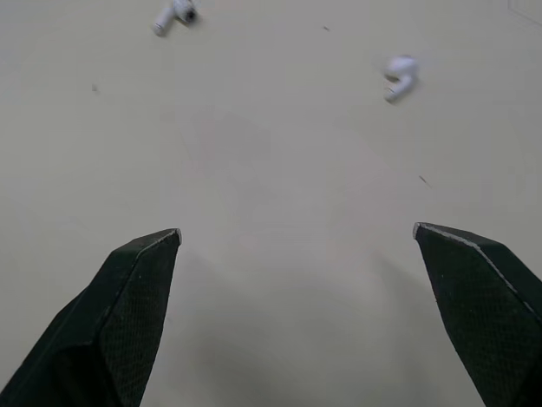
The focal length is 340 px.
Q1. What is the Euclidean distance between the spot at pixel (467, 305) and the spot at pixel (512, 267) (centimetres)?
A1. 1.3 cm

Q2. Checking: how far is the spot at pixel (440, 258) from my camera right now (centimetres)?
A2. 8.9 cm

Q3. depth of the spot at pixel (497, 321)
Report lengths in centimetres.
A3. 6.6 cm

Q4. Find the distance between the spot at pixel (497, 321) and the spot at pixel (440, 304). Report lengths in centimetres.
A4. 2.6 cm

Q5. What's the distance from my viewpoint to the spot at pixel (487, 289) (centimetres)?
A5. 6.8 cm

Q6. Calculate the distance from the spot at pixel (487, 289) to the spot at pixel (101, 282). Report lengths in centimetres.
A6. 7.8 cm

